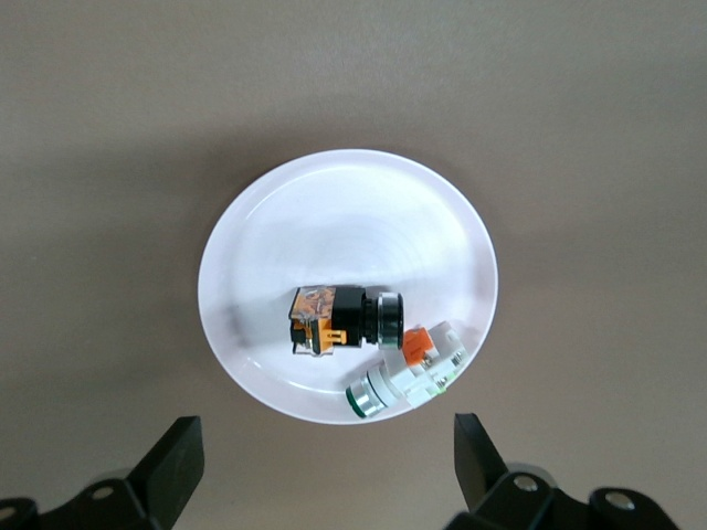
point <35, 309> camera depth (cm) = 26.8
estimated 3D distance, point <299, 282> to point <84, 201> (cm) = 13.5
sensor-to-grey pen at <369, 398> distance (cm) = No grey pen in view
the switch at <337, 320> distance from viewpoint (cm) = 24.7
